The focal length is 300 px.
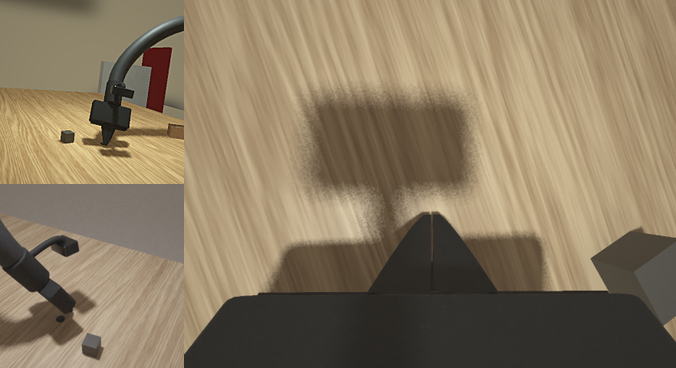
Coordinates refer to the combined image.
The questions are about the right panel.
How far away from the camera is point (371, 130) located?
151 millimetres

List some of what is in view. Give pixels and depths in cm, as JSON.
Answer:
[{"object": "block", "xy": [641, 271], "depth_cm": 13.7}]

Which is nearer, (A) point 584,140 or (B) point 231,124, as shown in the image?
(B) point 231,124

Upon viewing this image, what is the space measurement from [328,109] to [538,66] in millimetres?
115

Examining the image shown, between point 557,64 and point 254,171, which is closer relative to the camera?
point 254,171

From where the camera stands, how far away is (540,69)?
0.543 ft

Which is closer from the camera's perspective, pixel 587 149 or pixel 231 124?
pixel 231 124

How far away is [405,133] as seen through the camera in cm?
15.3

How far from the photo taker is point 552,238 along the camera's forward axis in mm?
163

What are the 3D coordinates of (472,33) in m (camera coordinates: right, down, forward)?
(0.023, -0.081, 0.160)

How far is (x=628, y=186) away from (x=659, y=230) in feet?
0.105

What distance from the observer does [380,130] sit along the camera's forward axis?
5.96 inches

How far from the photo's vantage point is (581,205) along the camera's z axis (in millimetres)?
166

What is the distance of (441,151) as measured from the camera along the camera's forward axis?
15.6cm

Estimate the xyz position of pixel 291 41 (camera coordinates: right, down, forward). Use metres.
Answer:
(-0.068, -0.070, 0.146)

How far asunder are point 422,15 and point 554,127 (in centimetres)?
9.3

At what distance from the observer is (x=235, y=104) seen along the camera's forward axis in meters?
0.142

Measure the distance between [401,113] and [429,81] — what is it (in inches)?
0.91
